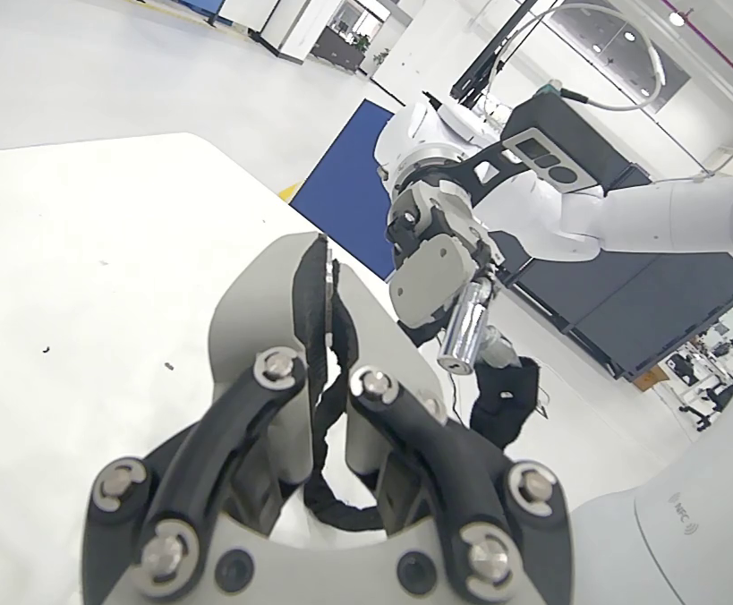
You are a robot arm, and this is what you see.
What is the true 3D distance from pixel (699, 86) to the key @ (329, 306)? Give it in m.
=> ~8.20 metres.
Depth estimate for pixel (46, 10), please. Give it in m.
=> ~2.14 metres.
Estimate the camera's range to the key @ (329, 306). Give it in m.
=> ~0.12 metres.
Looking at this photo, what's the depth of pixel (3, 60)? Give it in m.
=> ~1.54 metres.
